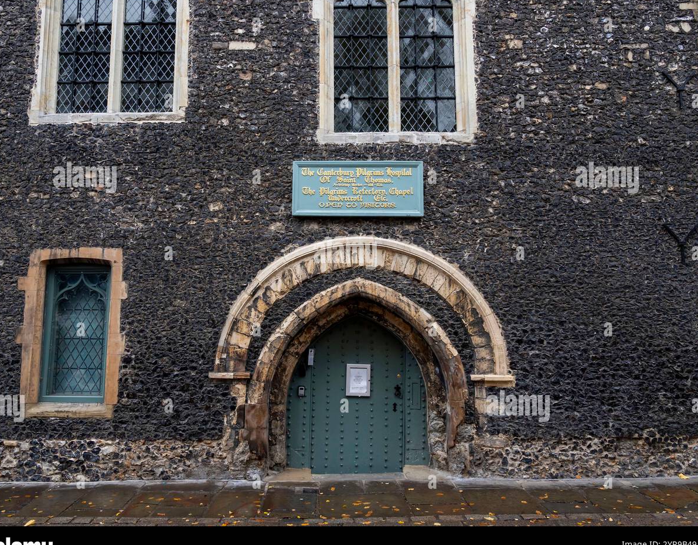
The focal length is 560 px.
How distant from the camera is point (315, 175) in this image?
6.93 meters

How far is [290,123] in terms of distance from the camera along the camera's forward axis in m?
7.04

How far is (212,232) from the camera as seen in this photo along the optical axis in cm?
683

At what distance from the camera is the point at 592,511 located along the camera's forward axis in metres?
5.38

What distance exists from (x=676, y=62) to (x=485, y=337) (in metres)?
4.26

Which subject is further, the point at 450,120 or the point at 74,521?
the point at 450,120

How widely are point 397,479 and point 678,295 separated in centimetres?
401

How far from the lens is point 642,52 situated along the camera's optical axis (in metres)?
7.17

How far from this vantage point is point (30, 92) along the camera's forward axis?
23.3 feet

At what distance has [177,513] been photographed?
5283 mm

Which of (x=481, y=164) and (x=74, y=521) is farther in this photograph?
(x=481, y=164)

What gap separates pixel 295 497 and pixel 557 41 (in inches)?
248

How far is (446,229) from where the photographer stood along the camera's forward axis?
6.87 metres

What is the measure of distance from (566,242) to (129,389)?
550 centimetres

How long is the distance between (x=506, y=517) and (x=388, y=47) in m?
5.69

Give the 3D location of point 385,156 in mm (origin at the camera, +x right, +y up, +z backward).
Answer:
(457, 1435, -7010)

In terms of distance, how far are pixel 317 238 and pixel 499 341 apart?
2.49 metres

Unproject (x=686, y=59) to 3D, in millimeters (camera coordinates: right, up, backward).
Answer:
(4253, 2683, -7168)

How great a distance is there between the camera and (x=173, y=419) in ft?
21.3

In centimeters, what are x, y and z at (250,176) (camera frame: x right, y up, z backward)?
(-121, 119, -694)
